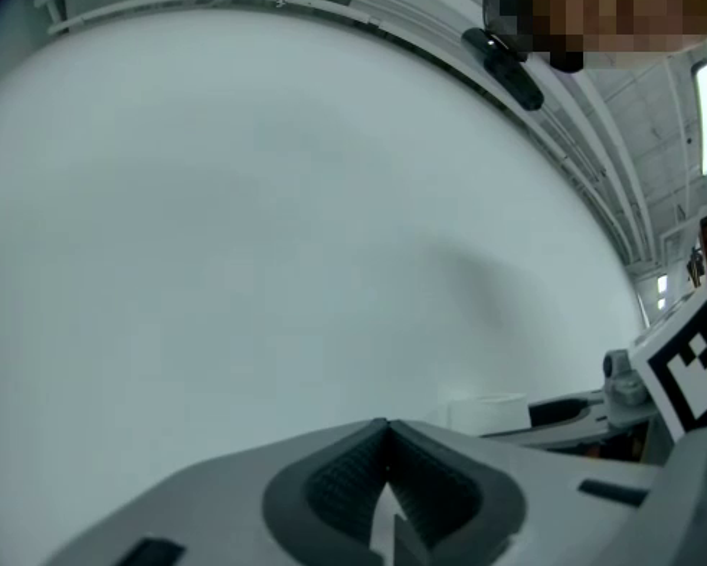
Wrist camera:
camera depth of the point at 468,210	292 millimeters.
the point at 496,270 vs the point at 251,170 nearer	The point at 251,170.
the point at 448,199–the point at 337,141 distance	167 millimeters.
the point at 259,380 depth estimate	134 millimeters.
